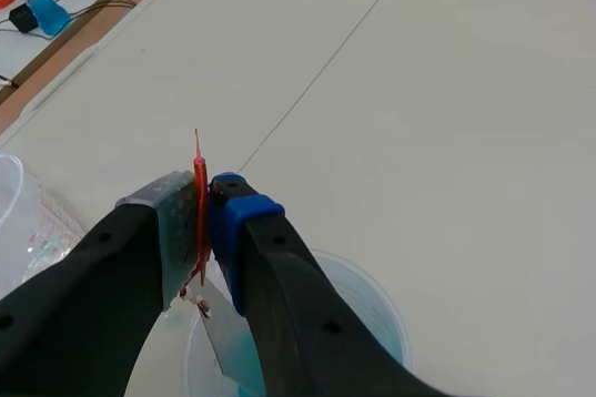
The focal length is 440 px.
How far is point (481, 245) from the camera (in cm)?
26.3
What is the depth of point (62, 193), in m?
0.388
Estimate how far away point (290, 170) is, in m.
0.332
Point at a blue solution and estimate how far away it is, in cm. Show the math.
Location: (52, 16)
Endpoints: (38, 22), (57, 4)
Apparent size = sqrt((57 - 38)^2 + (22 - 4)^2) = 26 px
Real size ≈ 5.9 cm
Distance = focal length * real size / apparent size = 440 * 5.9 / 26 = 99.8 cm
